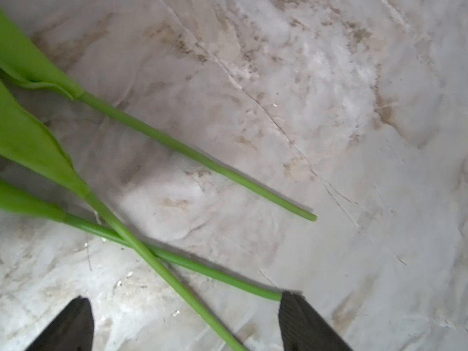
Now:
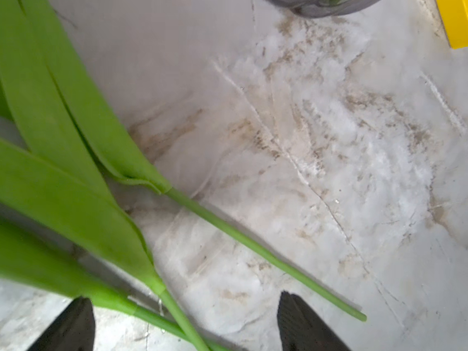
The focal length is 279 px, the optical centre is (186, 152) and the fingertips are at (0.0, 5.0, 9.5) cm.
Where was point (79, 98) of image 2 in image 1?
out of view
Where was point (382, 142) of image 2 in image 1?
[318, 42]
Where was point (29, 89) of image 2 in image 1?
out of view
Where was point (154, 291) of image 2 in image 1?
[87, 202]
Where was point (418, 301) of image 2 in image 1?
[371, 201]
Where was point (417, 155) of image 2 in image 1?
[358, 54]
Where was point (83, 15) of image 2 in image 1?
out of view
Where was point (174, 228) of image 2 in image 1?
[100, 138]
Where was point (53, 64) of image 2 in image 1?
out of view
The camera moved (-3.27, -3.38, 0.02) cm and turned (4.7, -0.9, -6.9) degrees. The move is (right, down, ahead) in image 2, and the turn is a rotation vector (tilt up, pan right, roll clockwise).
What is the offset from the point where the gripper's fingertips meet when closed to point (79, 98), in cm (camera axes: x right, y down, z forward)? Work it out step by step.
In image 1: out of view, so can't triangulate
Depth by eye ≈ 10.1 cm
Right of the camera ≈ -3.9 cm
Down from the camera ≈ -1.8 cm
Offset = (right, down, depth) - fingertips = (-3.9, -1.8, 10.1) - (0.0, 5.0, 9.5) = (-3.9, -6.8, 0.6) cm
Between the fingers? no
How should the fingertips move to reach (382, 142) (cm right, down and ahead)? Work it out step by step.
In image 1: (318, 42)
Lens distortion: small, but non-square pixels can throw off triangulation
Depth by eye ≈ 17.9 cm
Right of the camera = (x - centre x) * depth / focal length = (382 - 186) * 17.9 / 279 = 12.6 cm
Down from the camera = (y - centre y) * depth / focal length = (142 - 152) * 17.9 / 279 = -0.6 cm
Offset = (right, down, depth) - fingertips = (12.6, -0.6, 17.9) - (0.0, 5.0, 9.5) = (12.6, -5.6, 8.4) cm
Between the fingers? no
